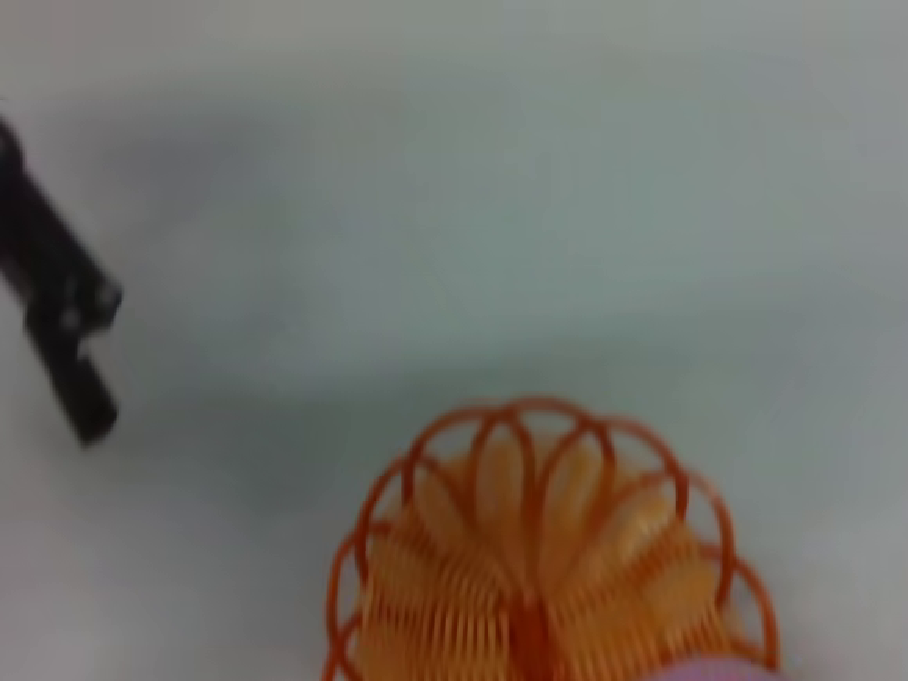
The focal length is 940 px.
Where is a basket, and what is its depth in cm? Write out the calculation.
Location: (537, 575)
Endpoints: (331, 574), (753, 574)
Size in the image = 753 − 331 = 422 px
Real size ≈ 13.7 cm
Distance from the camera = focal length × real size ÷ size in the image = 940 × 13.7 ÷ 422 = 30.5 cm
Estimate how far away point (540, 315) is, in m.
0.355
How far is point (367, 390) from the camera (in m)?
0.338
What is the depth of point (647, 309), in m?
0.359
